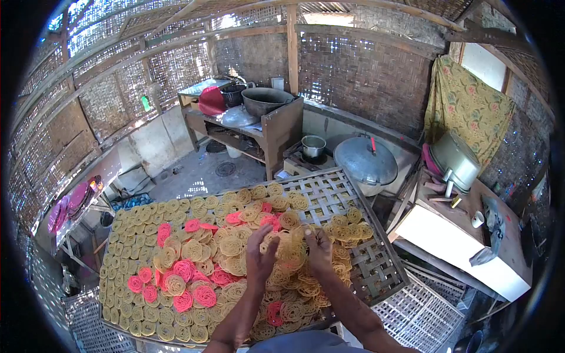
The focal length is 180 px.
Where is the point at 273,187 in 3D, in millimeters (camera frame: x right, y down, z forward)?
(-41, 55, 729)

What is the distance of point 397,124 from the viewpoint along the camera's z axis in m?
1.194

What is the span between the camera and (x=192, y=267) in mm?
453

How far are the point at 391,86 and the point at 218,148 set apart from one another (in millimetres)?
2138

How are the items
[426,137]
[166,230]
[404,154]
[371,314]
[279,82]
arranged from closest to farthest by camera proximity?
[371,314], [166,230], [426,137], [404,154], [279,82]

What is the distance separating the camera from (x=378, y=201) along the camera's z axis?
1632 mm

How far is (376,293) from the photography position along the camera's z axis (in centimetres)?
41.3

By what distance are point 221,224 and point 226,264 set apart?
0.583ft

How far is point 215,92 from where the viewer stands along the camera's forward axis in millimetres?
1538

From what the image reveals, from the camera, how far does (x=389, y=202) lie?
1444mm

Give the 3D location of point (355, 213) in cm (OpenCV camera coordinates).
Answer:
(26.7, 14.7, 62.5)

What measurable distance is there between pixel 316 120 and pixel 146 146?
191.8 centimetres

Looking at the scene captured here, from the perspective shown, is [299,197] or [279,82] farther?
[279,82]

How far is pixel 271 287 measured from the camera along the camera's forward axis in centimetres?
42.6

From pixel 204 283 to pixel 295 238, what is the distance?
0.312 meters

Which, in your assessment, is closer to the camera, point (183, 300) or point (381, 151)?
point (183, 300)

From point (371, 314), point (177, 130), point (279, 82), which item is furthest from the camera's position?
point (177, 130)

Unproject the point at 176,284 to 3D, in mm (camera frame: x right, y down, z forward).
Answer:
(-326, 335, 400)

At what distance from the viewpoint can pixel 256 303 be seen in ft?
1.086

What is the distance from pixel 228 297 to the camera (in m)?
0.412

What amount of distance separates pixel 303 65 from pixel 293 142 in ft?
2.325

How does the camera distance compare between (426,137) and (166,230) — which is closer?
(166,230)

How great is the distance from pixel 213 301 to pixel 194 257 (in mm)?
148
